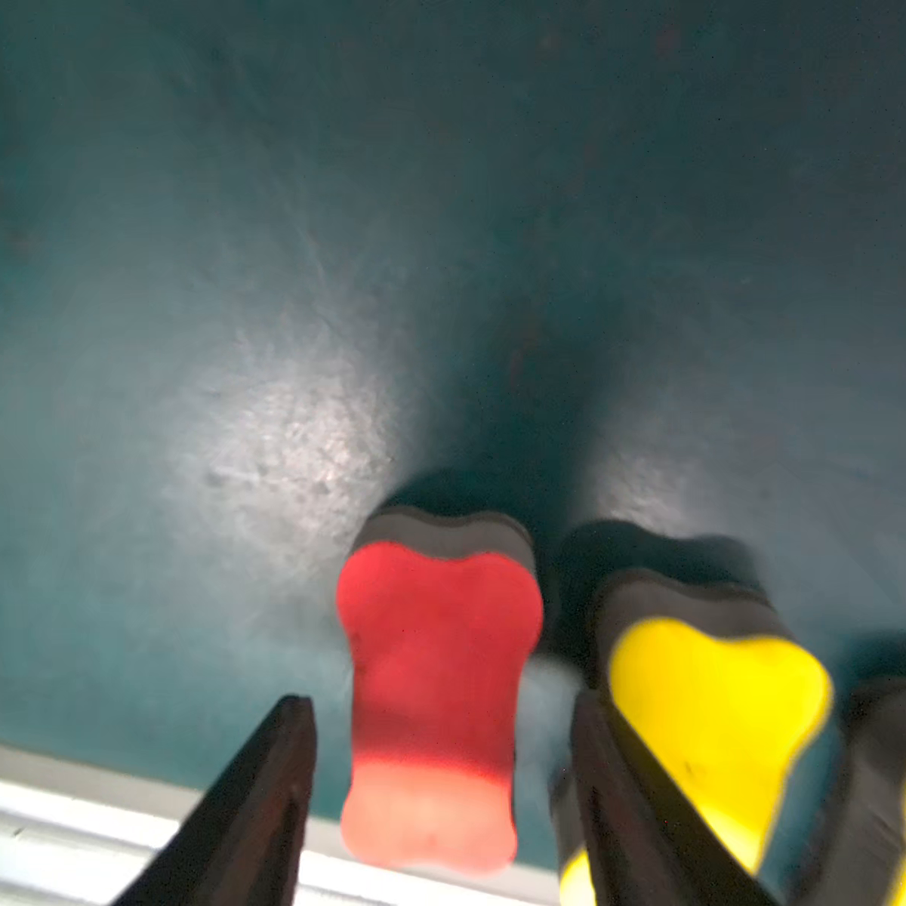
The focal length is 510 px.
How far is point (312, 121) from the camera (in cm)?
9.0
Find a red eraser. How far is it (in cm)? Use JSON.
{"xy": [435, 688], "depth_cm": 9.7}
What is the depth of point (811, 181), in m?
0.085
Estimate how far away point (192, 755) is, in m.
0.135
